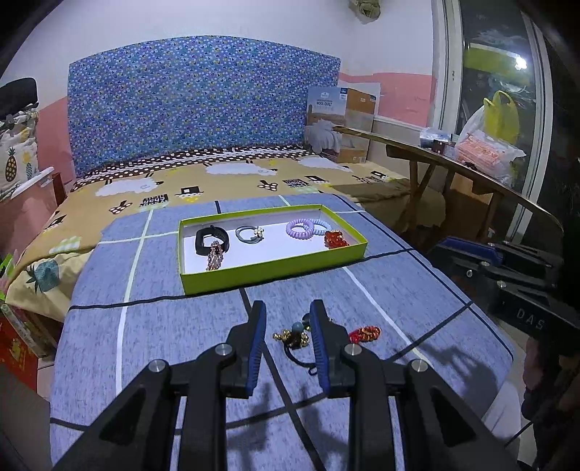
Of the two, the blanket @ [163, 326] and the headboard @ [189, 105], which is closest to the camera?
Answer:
Going with the blanket.
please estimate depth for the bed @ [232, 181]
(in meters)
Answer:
The camera is 0.854 meters from the bed @ [232, 181].
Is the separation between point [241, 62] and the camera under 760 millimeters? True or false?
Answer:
false
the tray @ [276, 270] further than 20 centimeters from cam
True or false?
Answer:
true
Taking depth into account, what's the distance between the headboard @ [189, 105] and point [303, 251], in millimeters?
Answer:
Roughly 1309 millimeters.
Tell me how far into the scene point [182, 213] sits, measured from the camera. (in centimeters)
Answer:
43.8 centimeters.
